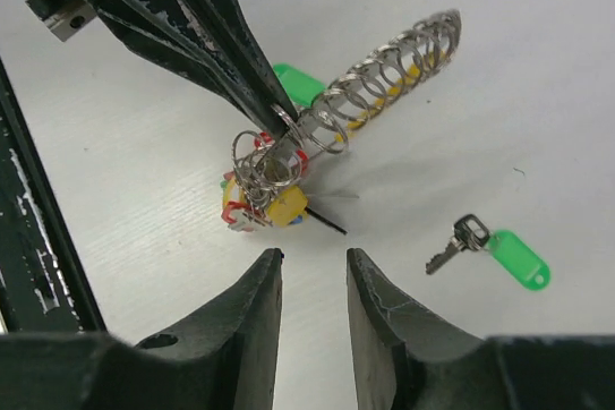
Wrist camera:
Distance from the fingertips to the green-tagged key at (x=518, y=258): 8 inches.
